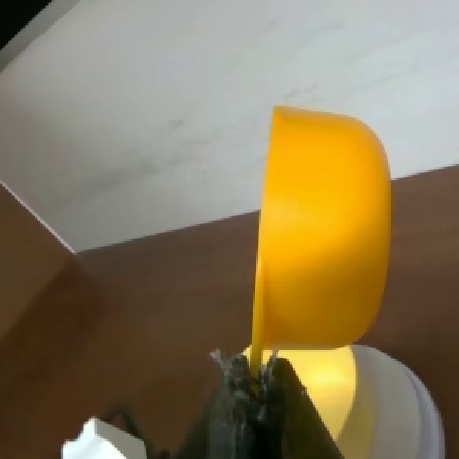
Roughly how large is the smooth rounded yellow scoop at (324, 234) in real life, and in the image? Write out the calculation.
True span ≈ 5.3 cm
Edges: (316, 347), (334, 113)
Apparent span = √((334 − 316)² + (347 − 113)²) = 235 px
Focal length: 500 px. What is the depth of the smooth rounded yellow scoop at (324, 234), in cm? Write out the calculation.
Depth = focal length × true span / apparent span = 500 × 5.3 / 235 = 11.3 cm
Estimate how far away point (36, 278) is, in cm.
101.2
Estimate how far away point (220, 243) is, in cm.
72.8
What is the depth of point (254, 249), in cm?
65.6
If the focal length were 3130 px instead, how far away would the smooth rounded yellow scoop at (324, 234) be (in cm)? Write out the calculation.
Depth = focal length × true span / apparent span = 3130 × 5.3 / 235 = 70.6 cm
